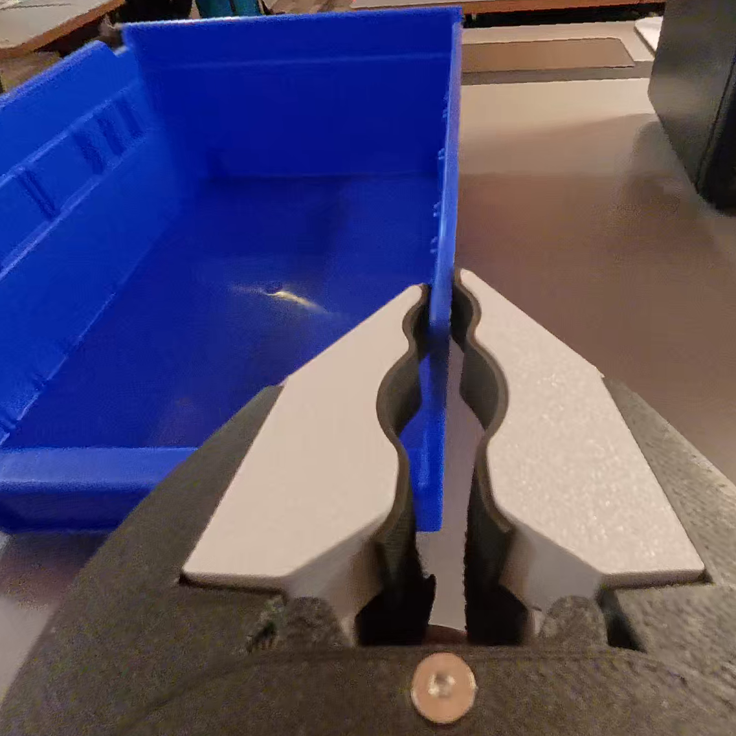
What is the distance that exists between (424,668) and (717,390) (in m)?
0.214

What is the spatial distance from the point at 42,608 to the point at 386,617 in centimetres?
12.0

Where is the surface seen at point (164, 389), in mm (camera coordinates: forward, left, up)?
(257, 90, -9)

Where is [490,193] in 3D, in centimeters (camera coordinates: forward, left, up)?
(34.3, -8.6, 12.1)

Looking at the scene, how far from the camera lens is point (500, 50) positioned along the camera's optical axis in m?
0.539

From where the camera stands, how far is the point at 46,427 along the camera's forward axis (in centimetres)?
25.1

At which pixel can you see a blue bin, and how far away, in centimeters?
(224, 132), 36.6 centimeters

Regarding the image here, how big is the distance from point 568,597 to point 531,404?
33mm

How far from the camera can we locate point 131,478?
14.9cm

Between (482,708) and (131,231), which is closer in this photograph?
(482,708)

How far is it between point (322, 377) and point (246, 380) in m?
0.161

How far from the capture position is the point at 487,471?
77mm

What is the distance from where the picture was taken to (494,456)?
0.260 ft

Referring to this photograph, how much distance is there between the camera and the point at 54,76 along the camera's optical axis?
28.0 centimetres

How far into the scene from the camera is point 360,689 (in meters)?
0.053

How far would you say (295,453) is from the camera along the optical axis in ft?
0.277
